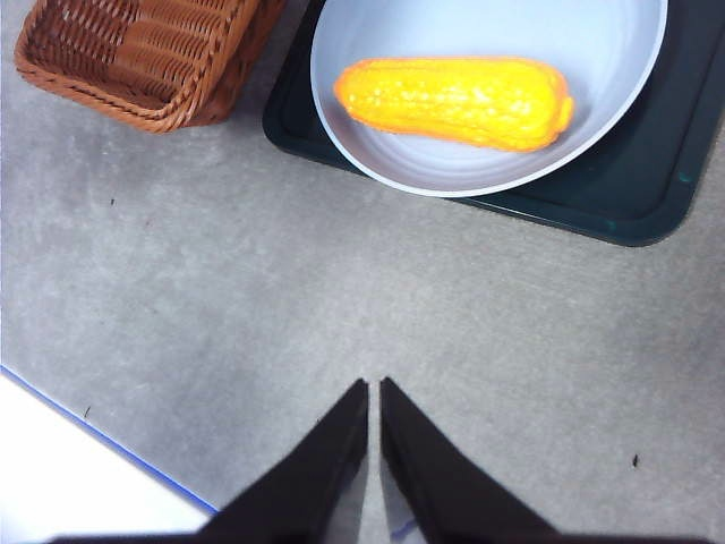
(1) Estimate the actual length of the corn. Answer in centimeters.
Solution: 13.3 centimetres
(2) the corn vs the basket, which is further away
Solution: the basket
